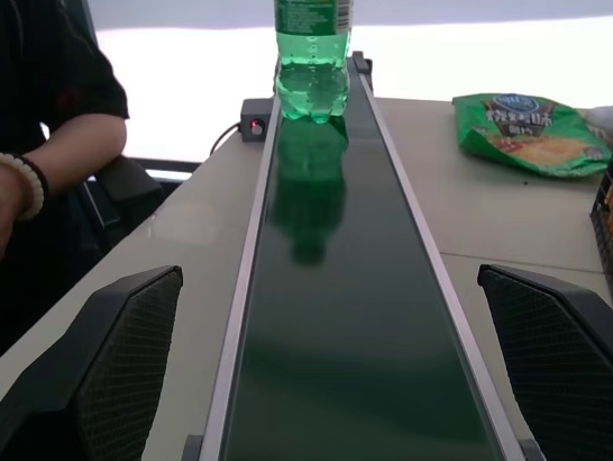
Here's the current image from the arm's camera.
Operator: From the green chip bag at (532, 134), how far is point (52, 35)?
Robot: 662 millimetres
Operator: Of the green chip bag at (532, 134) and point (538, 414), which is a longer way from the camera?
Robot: the green chip bag at (532, 134)
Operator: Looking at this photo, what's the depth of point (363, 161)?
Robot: 307 millimetres
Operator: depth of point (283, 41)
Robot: 352 millimetres
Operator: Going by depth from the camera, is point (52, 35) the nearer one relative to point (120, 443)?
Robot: no
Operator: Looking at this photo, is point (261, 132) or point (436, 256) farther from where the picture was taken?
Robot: point (261, 132)
